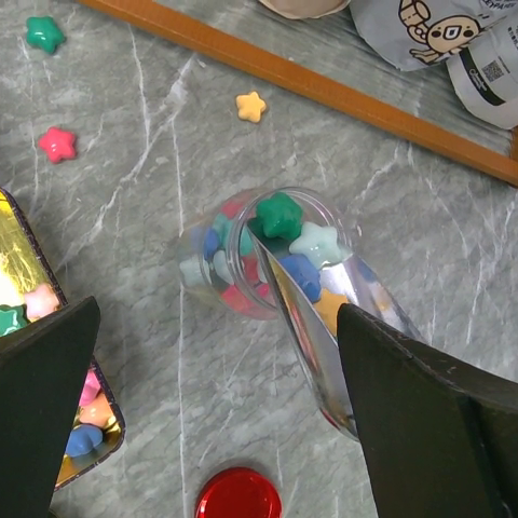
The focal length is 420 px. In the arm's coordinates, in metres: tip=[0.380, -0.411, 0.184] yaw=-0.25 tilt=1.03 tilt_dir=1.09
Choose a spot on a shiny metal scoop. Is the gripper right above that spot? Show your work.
Shiny metal scoop: at (350, 277)
Where the gripper would land: (146, 309)
Offset right in the image: about 0.063 m
Offset up in the image: about 0.015 m
Image right, in the arm's axes = (cos(yaw), sin(yaw)) = (cos(-0.25), sin(-0.25)) = (0.969, -0.247)
Image up, in the arm's axes = (-sin(yaw), cos(yaw)) = (0.247, 0.969)
Move = offset right * image right + offset up * image up = 0.063 * (0.969, -0.247) + 0.015 * (0.247, 0.969) = (0.065, -0.001) m
New position = tip + move = (0.380, -0.411) + (0.065, -0.001) = (0.445, -0.412) m
Length of the move = sqrt(0.065^2 + (-0.001)^2) = 0.065 m
Lined up (within 0.02 m)? 0.065 >= 0.02, so no
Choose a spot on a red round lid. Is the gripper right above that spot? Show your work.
Red round lid: at (237, 493)
Where the gripper would land: (146, 309)
Offset right in the image: about 0.071 m
Offset up in the image: about -0.135 m
Image right, in the arm's axes = (cos(yaw), sin(yaw)) = (cos(-0.25), sin(-0.25)) = (0.969, -0.247)
Image up, in the arm's axes = (-sin(yaw), cos(yaw)) = (0.247, 0.969)
Move = offset right * image right + offset up * image up = 0.071 * (0.969, -0.247) + (-0.135) * (0.247, 0.969) = (0.035, -0.148) m
New position = tip + move = (0.380, -0.411) + (0.035, -0.148) = (0.415, -0.559) m
Length of the move = sqrt(0.035^2 + (-0.148)^2) = 0.152 m
Lined up (within 0.02 m)? 0.152 >= 0.02, so no
